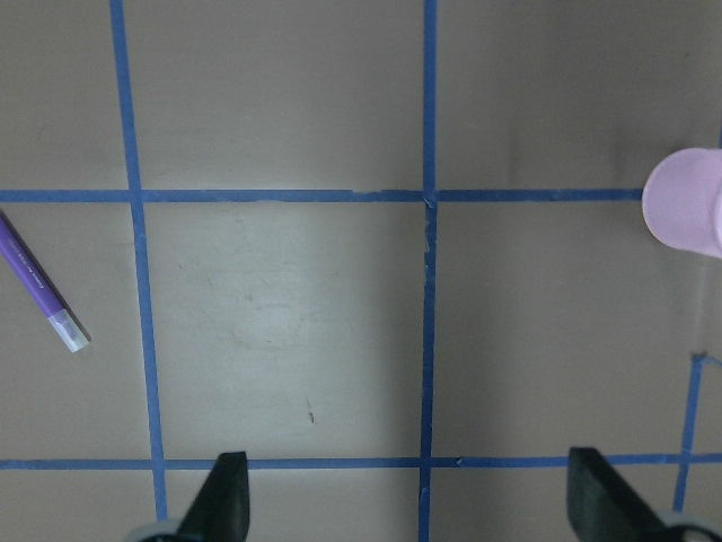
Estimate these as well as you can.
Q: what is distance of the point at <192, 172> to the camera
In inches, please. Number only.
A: 16.2
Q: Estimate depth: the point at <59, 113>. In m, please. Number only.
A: 0.401
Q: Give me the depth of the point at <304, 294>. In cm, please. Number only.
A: 43.5
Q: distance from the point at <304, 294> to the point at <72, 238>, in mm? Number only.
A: 191
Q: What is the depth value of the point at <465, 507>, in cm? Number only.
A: 47.8
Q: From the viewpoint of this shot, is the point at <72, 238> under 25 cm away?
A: no
